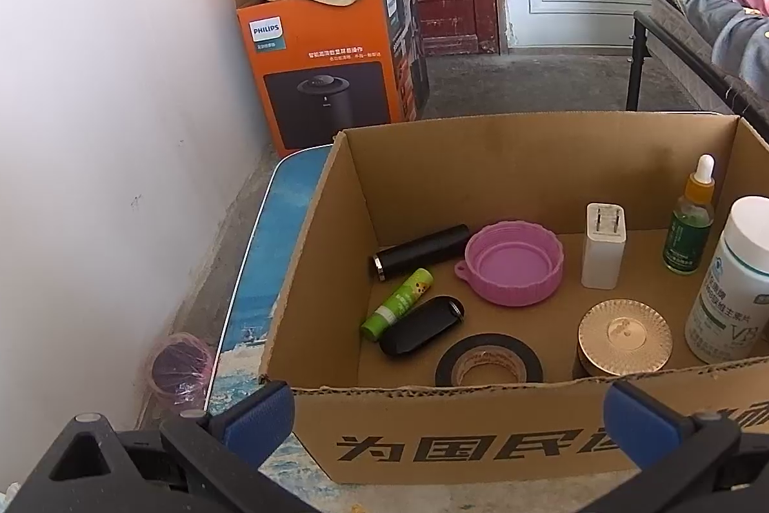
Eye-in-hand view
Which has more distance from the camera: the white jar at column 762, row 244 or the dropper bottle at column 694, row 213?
The dropper bottle.
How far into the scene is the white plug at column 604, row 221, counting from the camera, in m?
0.336 meters.
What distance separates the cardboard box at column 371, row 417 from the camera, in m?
0.196 meters.
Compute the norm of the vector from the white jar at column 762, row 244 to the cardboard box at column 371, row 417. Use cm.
21.7 centimeters.
